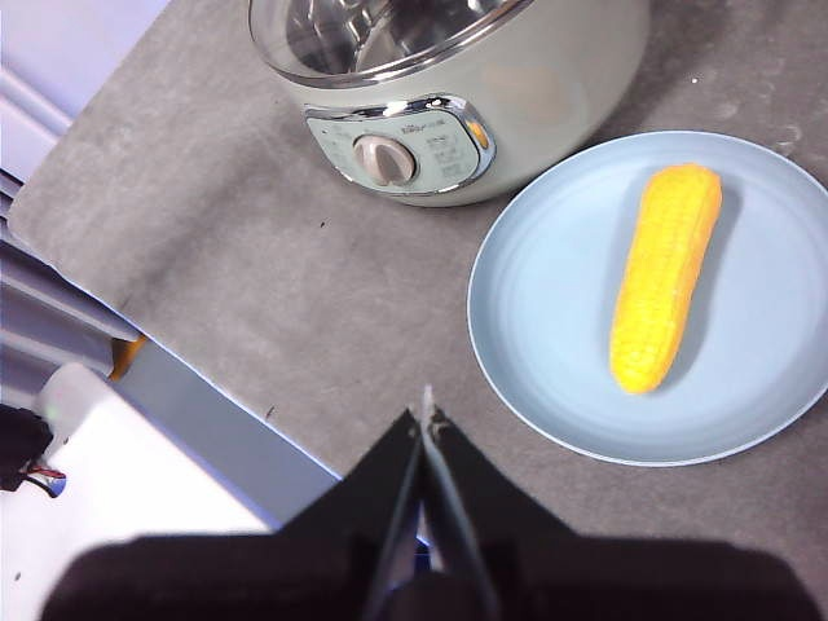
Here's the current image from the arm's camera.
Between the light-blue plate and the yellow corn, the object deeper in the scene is the light-blue plate.
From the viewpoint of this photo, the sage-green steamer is 0.317 metres away.
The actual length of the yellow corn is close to 0.132 metres.
